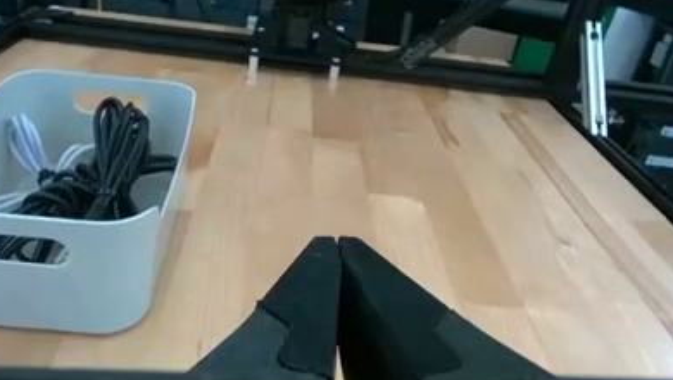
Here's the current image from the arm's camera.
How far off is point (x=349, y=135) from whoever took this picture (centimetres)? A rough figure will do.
61 cm
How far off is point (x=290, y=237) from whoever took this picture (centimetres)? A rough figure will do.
43 cm
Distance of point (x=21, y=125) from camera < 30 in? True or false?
true
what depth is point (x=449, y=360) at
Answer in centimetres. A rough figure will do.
6 cm
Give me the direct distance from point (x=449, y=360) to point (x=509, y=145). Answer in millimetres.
629 mm
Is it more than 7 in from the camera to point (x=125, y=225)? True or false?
true
